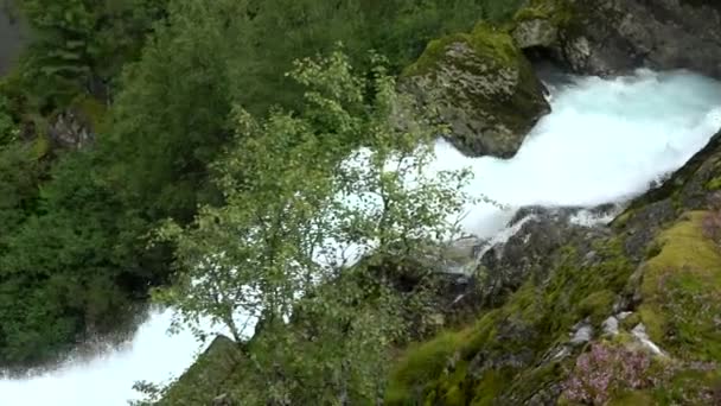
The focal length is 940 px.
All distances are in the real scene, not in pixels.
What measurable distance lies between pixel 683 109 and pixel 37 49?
23.3 meters

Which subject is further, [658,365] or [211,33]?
[211,33]

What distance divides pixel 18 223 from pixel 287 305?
21.8m

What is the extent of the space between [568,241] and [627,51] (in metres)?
15.2

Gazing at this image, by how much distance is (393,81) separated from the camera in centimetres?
1223

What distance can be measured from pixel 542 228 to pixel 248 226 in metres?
9.42

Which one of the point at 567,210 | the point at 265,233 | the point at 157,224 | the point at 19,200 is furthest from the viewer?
the point at 19,200

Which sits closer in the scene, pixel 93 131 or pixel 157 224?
pixel 157 224

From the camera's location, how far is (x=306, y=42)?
2608cm

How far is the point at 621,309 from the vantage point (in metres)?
9.40

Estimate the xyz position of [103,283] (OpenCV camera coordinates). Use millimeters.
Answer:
(-7436, 2318, 27156)

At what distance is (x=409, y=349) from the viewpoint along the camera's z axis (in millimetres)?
15773

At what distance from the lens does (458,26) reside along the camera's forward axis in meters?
28.9

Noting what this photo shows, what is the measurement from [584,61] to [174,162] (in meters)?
12.6

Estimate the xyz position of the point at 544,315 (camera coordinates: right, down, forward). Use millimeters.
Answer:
(2193, 1332, 11148)

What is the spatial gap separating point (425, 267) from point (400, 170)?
1666 mm

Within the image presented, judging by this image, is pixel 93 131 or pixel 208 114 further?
pixel 93 131

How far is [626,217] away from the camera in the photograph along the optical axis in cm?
1377

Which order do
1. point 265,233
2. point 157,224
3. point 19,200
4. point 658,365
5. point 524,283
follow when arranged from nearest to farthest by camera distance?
point 658,365 → point 265,233 → point 524,283 → point 157,224 → point 19,200

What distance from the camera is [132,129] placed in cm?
2847

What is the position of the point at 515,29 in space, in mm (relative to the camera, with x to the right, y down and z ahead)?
(4640, -5208, 28109)

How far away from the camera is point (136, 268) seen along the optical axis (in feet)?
89.5

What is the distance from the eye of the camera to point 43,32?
3431 cm
